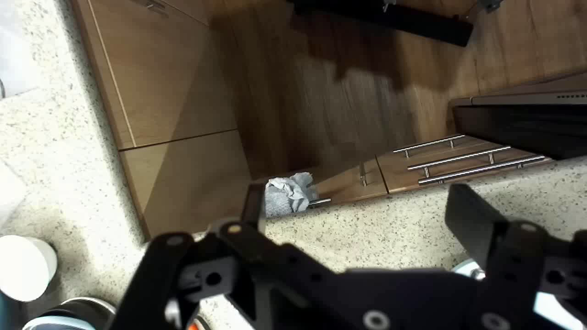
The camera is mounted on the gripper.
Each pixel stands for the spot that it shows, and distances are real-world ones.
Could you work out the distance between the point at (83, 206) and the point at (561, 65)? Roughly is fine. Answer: Around 152 cm, point to point.
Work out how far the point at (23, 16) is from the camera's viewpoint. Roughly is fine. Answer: Approximately 59 cm.
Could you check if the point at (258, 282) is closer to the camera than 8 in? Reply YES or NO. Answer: YES
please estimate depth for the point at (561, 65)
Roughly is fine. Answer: It's 119 cm away.
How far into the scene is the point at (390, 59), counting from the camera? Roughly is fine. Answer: Around 129 cm.
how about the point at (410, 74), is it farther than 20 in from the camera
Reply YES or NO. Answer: YES
